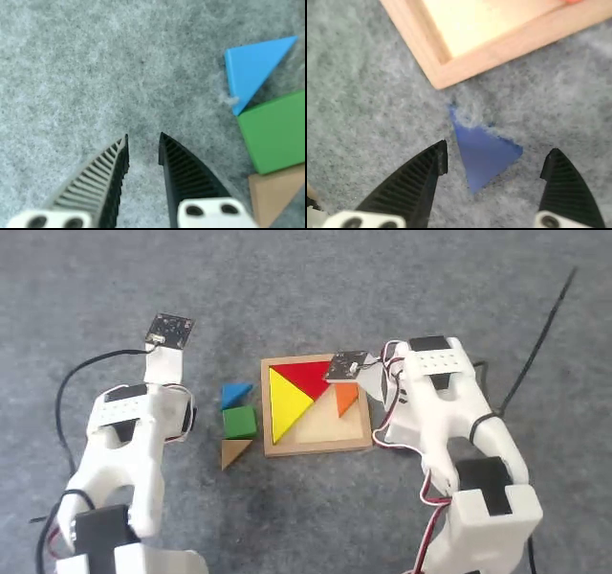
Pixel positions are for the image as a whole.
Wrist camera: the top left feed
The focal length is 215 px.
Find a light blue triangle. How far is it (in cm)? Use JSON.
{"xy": [252, 69], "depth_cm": 10.6}
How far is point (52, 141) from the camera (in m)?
0.133
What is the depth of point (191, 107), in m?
0.122
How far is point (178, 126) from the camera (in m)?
0.125
